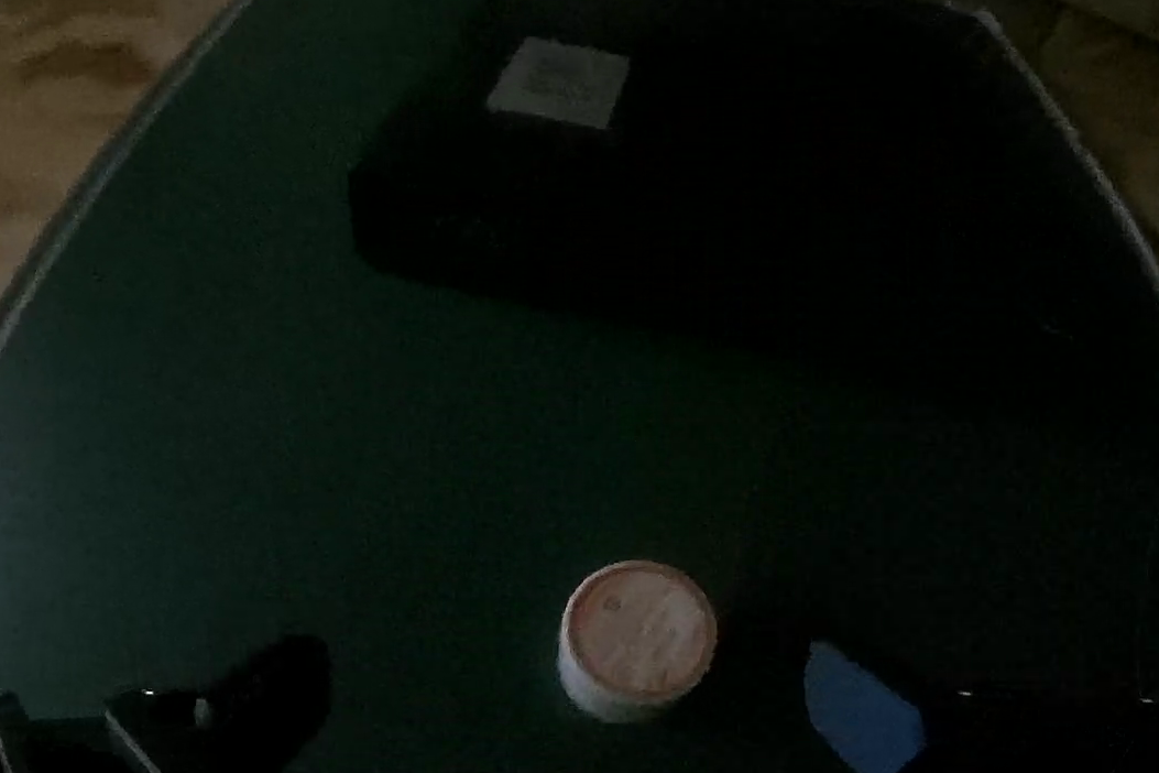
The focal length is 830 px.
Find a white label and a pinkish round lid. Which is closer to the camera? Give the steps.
White label: pixel (559, 84), depth ~ 31.4 cm
Pinkish round lid: pixel (637, 641), depth ~ 20.7 cm
Compare the depths: 20.7 < 31.4
Answer: pinkish round lid
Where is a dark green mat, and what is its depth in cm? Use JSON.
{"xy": [329, 421], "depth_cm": 26.7}
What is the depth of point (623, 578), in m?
0.22
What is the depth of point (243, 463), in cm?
25.4
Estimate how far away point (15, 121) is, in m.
0.39
